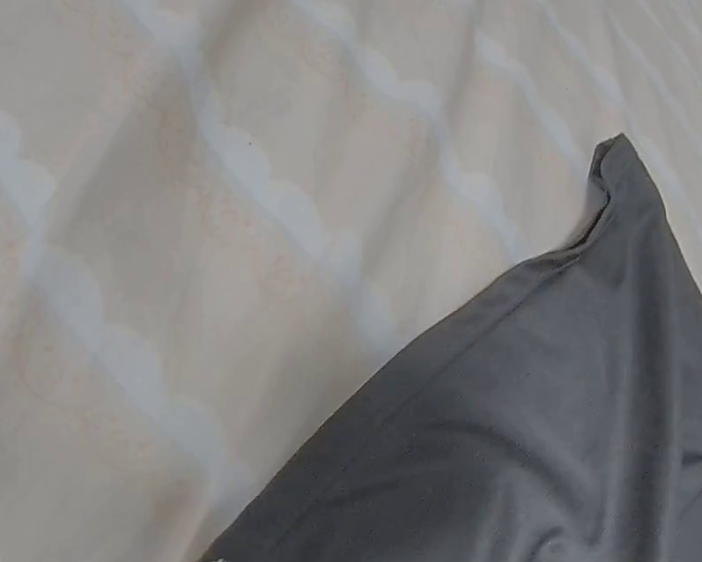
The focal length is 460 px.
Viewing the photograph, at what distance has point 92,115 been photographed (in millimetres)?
157

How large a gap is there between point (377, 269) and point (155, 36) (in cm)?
13.0

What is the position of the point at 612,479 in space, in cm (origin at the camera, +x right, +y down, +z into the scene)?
(11.9, 9.0, 17.5)

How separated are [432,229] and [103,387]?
0.131m

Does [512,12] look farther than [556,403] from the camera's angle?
Yes

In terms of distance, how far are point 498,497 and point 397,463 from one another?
0.046 m

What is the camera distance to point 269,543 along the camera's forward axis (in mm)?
128

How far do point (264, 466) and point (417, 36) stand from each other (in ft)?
0.657

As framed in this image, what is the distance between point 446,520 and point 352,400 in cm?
5.6

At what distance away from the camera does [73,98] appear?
156mm

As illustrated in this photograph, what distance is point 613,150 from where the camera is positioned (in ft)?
0.739

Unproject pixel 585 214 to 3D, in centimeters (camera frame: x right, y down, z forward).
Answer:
(12.0, -3.8, 21.9)

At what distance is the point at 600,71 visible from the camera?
0.260 m

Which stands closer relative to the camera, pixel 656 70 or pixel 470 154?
pixel 470 154

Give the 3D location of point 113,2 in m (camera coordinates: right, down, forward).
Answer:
(-0.102, -0.117, 0.172)

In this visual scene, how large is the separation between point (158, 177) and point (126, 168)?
0.038 feet

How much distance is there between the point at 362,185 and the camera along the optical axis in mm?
180

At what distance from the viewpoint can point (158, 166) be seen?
158 mm

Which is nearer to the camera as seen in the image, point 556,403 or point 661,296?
point 556,403

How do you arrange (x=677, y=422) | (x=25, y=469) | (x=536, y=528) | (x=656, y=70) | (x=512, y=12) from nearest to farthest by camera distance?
(x=25, y=469), (x=536, y=528), (x=677, y=422), (x=512, y=12), (x=656, y=70)

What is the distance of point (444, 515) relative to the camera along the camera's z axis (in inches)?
5.80

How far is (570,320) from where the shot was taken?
7.38 inches

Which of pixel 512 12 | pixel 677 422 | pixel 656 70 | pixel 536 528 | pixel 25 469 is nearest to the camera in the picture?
pixel 25 469
